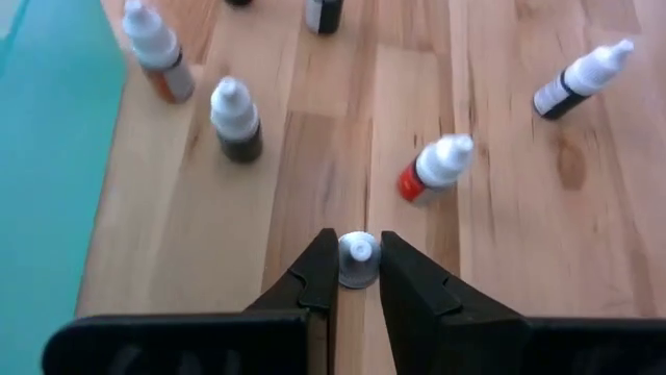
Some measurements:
To widen the gap between the white-capped bottle seen at [431, 173] and the dark food coloring bottle seen at [234, 115] by nudging only the dark food coloring bottle seen at [234, 115], which side of the dark food coloring bottle seen at [234, 115] do you touch, left or right, in the camera's view?
Answer:
right
Suppose the dark food coloring bottle seen at [234, 115] got nudged directly away from the white-capped bottle seen at [431, 173]. Would it move to the left or right in the image?
Answer:
left
